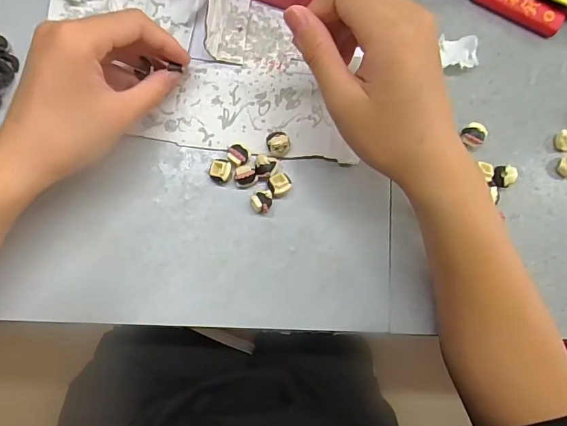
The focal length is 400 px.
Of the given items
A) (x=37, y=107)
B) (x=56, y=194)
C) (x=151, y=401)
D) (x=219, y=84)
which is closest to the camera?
(x=37, y=107)

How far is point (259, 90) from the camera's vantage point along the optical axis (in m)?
0.300

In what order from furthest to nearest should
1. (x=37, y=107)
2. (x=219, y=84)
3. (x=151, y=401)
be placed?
(x=151, y=401) → (x=219, y=84) → (x=37, y=107)

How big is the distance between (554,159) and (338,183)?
16.4 cm

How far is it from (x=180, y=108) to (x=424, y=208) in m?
0.181

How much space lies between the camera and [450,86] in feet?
1.059

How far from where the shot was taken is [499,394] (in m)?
0.265

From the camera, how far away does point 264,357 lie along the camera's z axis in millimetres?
389

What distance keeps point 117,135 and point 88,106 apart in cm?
2.5

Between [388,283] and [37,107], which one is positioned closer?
[37,107]

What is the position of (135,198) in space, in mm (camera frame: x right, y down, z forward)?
(-107, -10, 282)

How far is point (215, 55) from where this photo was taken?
29.2 cm

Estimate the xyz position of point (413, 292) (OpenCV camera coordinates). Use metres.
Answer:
(0.095, 0.059, 0.308)

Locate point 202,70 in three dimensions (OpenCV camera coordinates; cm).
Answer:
(-6.1, -10.6, 29.6)

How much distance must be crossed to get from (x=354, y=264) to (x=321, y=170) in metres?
0.074

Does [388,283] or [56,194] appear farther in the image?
[388,283]

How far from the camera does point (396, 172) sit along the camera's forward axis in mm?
232

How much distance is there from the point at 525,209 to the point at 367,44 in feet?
0.638

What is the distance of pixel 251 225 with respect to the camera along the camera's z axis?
294mm

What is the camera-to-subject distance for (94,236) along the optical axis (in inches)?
10.76

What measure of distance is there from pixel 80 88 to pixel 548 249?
339mm

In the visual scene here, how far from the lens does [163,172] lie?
0.288 meters

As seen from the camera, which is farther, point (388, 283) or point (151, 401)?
point (151, 401)
